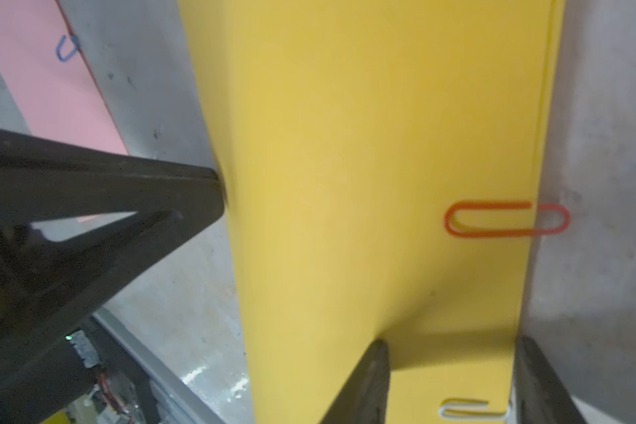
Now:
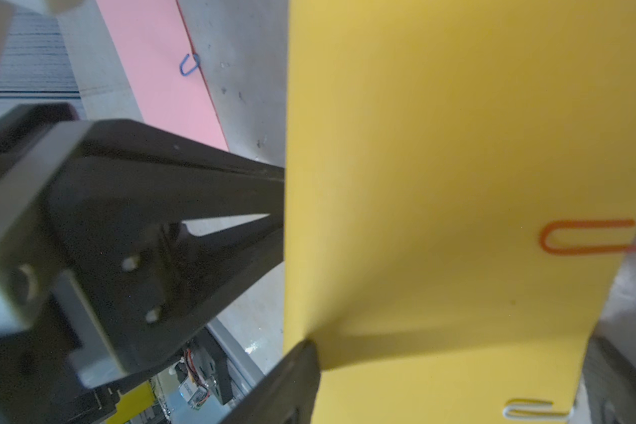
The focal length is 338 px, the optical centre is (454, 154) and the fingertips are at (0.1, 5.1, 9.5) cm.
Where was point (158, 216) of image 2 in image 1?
out of view
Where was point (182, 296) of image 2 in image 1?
[28, 309]
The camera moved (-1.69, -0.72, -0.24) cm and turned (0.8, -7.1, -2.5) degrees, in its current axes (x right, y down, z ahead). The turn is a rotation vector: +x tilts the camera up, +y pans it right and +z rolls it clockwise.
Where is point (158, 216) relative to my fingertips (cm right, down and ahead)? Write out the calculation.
Same point in image 1: out of view, so can't triangulate
Depth by eye: about 8.9 cm
Right of the camera = (x - centre x) * depth / focal length = (158 - 454) * 8.9 / 338 = -7.8 cm
Down from the camera = (y - centre y) * depth / focal length = (216 - 154) * 8.9 / 338 = 1.6 cm
From the fingertips = (right, down, depth) - fingertips = (-7.8, 1.6, 8.9) - (0.1, 5.1, 9.5) = (-7.9, -3.5, -0.6) cm
Between the fingers? no
